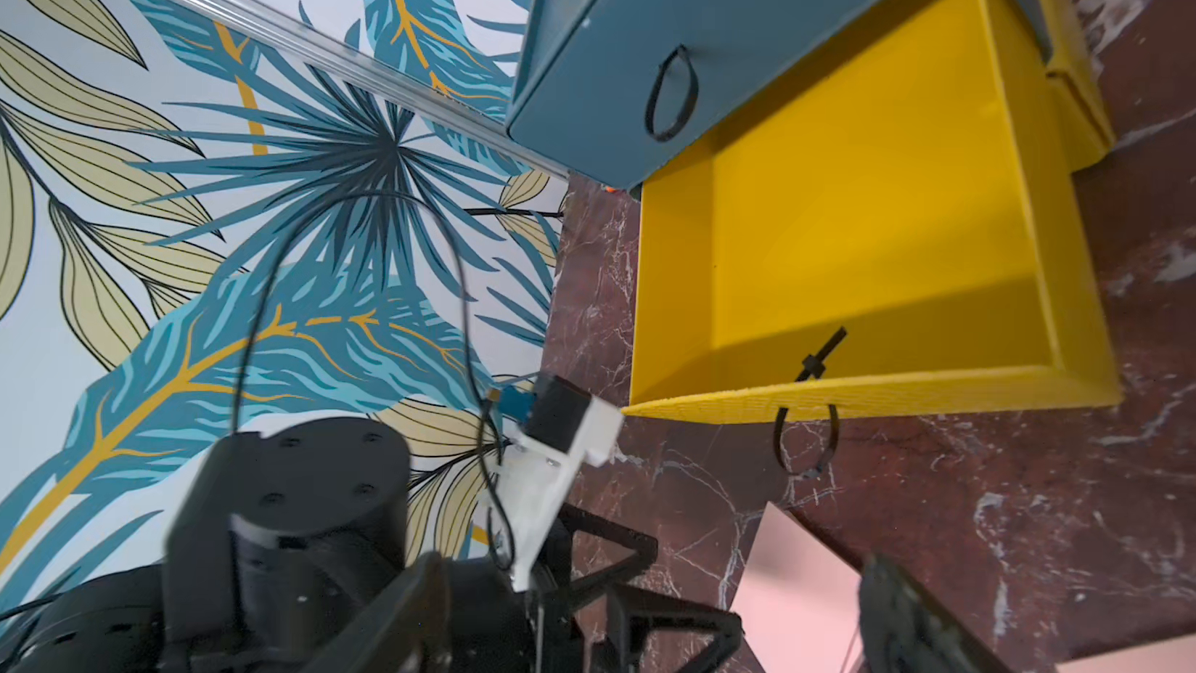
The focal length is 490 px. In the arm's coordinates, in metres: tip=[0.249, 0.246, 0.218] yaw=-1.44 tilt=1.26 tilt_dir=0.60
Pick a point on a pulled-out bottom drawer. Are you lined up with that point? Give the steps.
Pulled-out bottom drawer: pixel (872, 207)
Where the gripper would land, going straight down: (1070, 602)
Error right in the picture ≈ -0.004 m
Error up in the picture ≈ 0.163 m
Picture right, in the arm's axes = (cos(yaw), sin(yaw)) = (cos(-1.44), sin(-1.44)) = (0.130, -0.991)
Picture up, in the arm's axes = (-sin(yaw), cos(yaw)) = (0.991, 0.130)
Move = error right × picture right + error up × picture up = -0.004 × (0.130, -0.991) + 0.163 × (0.991, 0.130) = (0.161, 0.025) m
Goal = tip + move = (0.249, 0.246) + (0.161, 0.025) = (0.410, 0.271) m
Length of the move = √(0.161² + 0.025²) = 0.163 m
Lined up (within 0.02 m)? 0.163 ≥ 0.02, so no
